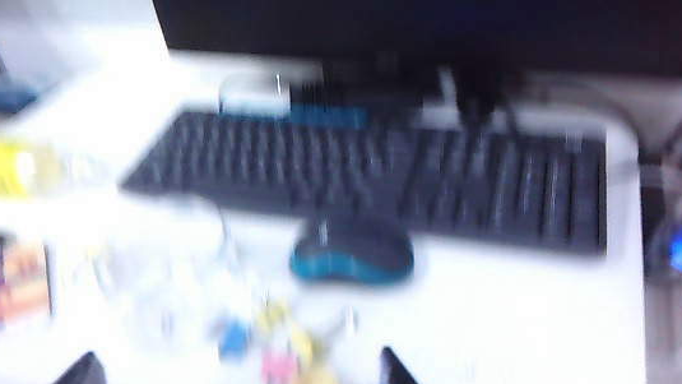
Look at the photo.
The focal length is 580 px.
Measured left/right from the fingertips, the blue computer mouse sits 1.6 inches to the right.
By my estimate, the blue computer mouse is 17.1 inches from the camera.
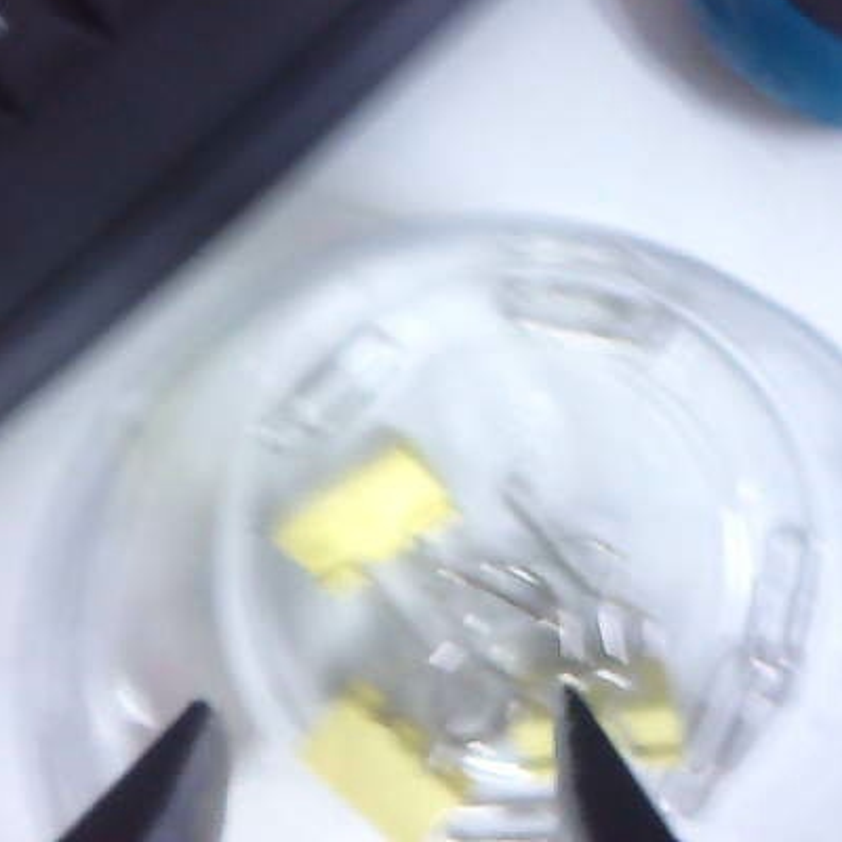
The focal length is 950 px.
Measured left/right from the fingertips, the keyboard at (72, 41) sits 2.1 inches to the left.
By my estimate, the keyboard is 5.8 inches from the camera.
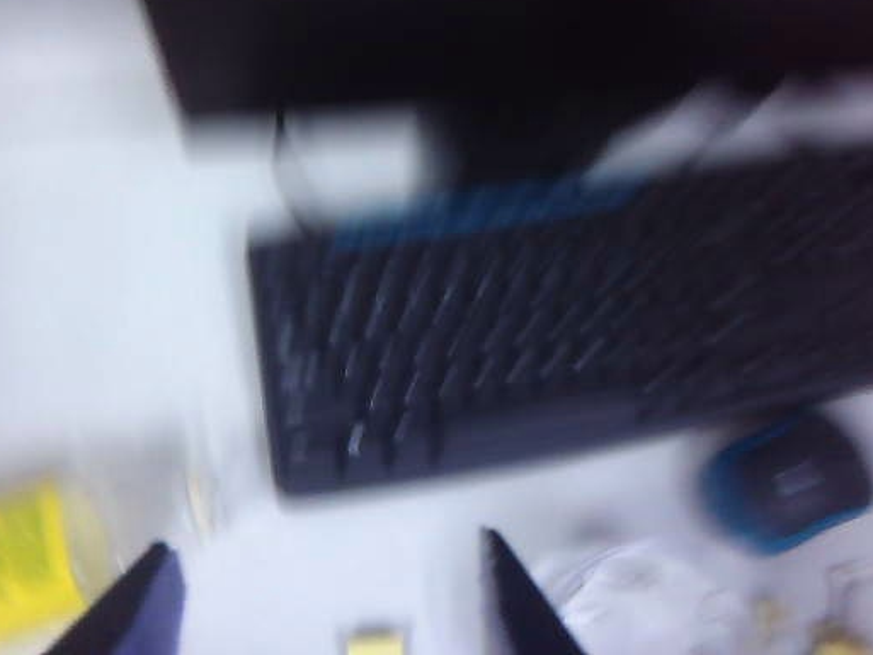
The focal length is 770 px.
Measured left/right from the fingertips, the blue computer mouse sits 7.6 inches to the right.
By my estimate, the blue computer mouse is 14.7 inches from the camera.
